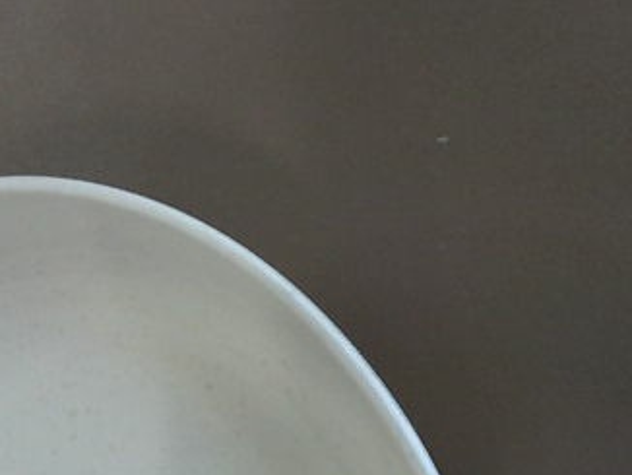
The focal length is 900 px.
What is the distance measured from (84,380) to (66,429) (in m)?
0.013

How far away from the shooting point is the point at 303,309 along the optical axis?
191 mm

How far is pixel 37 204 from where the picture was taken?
7.78 inches

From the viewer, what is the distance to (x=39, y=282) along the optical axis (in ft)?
0.677

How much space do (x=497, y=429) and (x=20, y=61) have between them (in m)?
0.168

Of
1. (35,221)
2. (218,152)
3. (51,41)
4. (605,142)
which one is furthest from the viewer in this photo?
(51,41)

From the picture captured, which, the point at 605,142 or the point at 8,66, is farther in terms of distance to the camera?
the point at 8,66

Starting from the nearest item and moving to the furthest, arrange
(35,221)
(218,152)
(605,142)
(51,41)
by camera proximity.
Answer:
(605,142) < (35,221) < (218,152) < (51,41)

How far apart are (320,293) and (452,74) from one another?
0.197 ft

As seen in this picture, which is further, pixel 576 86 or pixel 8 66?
pixel 8 66

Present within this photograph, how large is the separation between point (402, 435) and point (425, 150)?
6.3 cm

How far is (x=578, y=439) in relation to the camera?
0.182 metres

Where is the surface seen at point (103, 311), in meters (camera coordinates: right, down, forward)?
(-0.046, 0.016, 0.203)

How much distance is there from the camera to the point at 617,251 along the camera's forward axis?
17.6 cm

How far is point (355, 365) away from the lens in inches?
7.29

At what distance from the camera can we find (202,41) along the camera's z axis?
0.230 metres

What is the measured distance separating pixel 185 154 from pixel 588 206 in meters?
0.105

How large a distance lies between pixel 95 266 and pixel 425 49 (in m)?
0.086

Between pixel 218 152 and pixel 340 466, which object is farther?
pixel 218 152

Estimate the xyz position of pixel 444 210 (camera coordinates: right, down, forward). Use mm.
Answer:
(28, -6, 197)

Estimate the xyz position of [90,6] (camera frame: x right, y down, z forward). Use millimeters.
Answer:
(-59, -61, 249)

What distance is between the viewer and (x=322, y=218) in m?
0.213

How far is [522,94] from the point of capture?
0.186 m
